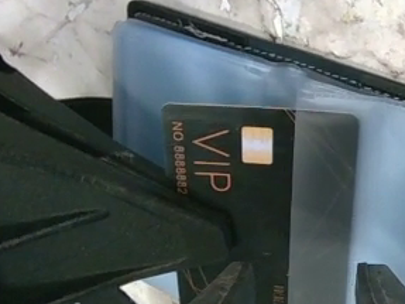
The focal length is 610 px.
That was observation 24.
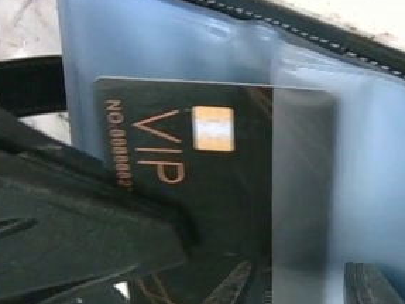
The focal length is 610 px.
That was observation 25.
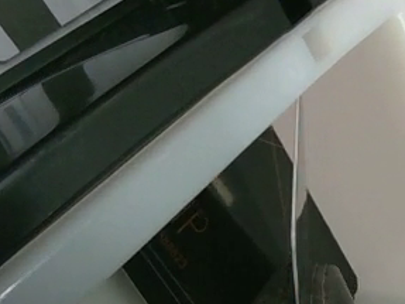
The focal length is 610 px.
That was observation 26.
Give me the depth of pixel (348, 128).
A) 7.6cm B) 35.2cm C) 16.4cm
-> C
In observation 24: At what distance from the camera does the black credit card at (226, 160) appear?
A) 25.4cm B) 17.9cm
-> B
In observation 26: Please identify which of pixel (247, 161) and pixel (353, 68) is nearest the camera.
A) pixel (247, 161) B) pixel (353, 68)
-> B
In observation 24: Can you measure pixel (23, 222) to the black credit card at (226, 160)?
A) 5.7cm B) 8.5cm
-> A
